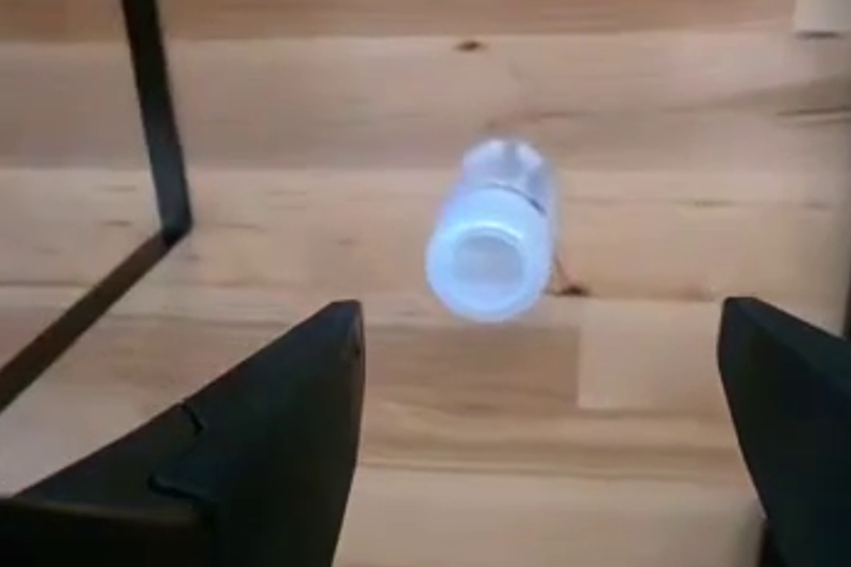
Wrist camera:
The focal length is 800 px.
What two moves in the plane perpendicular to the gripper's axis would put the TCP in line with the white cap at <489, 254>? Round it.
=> left by 1 cm / down by 3 cm
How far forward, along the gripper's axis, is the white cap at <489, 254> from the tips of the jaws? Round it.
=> 9 cm
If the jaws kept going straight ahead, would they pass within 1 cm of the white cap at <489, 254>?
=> no
